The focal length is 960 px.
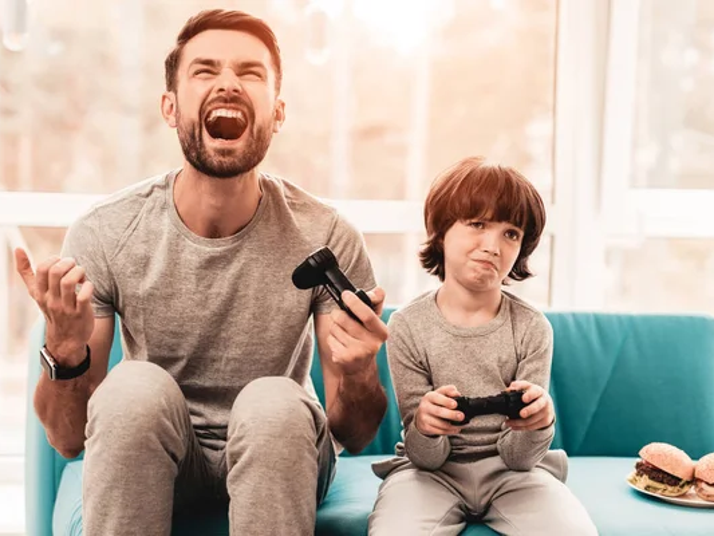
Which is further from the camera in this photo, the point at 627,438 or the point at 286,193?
the point at 627,438

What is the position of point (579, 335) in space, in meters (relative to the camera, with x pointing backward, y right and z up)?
(-2.33, 0.54, -0.16)

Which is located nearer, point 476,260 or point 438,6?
point 476,260

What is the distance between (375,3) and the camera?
2741mm

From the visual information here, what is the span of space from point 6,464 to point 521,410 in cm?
170

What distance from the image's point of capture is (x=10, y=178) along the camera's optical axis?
264cm

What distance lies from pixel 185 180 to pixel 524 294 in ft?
4.74

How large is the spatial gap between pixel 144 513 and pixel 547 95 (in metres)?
1.96

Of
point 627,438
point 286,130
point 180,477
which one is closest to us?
point 180,477

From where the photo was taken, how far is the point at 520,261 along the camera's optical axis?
76.9 inches

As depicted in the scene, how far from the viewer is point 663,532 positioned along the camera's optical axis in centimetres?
175

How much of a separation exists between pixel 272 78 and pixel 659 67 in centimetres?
151

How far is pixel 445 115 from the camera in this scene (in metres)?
2.83

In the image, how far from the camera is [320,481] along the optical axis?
5.63 feet

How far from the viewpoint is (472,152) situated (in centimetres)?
286

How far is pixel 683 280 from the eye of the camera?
2973 millimetres

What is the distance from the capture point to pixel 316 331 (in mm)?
1843

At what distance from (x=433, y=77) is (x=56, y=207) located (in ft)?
3.69

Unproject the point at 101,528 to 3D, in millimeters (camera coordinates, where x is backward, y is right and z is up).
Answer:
(-1414, -377, -384)

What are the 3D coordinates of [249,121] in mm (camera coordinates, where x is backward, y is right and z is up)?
(-1753, -195, 268)

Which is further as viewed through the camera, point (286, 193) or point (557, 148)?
point (557, 148)

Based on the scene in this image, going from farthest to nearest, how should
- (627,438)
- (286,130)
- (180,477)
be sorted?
(286,130) → (627,438) → (180,477)

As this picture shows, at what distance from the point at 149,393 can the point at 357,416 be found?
429 millimetres
